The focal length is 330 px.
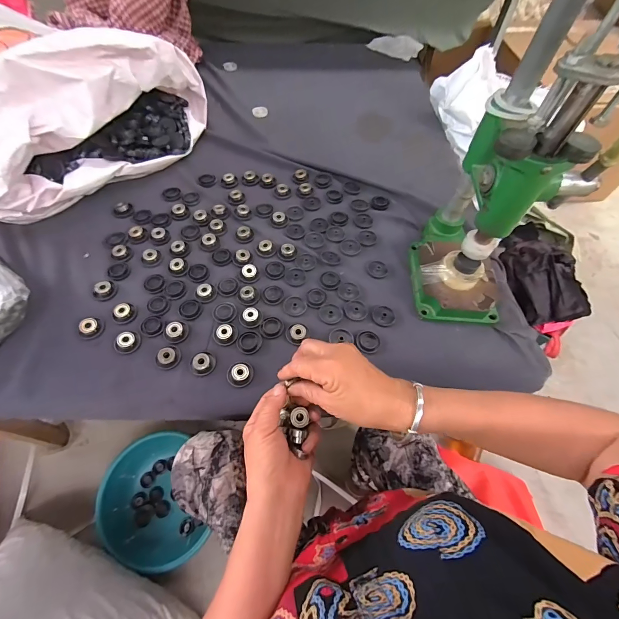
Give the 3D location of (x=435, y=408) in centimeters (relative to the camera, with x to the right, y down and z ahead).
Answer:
(11.8, 9.3, 30.9)

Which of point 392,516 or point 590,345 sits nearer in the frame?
point 392,516

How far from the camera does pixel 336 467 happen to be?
2.618 ft

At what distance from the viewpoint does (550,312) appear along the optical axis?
2.821 ft

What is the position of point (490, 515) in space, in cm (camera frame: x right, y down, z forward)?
(15.2, 17.4, 27.6)

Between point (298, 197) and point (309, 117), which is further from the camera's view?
point (309, 117)

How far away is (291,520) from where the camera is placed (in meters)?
0.306

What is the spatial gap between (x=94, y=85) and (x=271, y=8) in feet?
1.988

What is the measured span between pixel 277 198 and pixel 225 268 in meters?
0.179

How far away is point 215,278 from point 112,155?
30.9cm

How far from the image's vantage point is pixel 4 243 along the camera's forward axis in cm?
52.7

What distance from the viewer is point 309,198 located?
613mm

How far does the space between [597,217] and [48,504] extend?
203.6cm

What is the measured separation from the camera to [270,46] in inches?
35.60

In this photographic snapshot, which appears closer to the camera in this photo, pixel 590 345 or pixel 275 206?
pixel 275 206

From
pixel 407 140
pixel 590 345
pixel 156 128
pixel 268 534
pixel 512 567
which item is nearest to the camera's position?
pixel 512 567

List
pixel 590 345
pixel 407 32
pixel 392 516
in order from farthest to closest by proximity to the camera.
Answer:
1. pixel 590 345
2. pixel 407 32
3. pixel 392 516

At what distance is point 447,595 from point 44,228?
0.714 metres

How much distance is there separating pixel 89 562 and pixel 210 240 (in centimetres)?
61.5

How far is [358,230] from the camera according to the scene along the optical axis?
57.1 centimetres

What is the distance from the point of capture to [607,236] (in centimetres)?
127.4

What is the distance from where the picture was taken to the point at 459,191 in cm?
47.8

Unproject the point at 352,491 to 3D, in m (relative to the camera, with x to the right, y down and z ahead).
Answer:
(0.102, 0.432, 0.773)
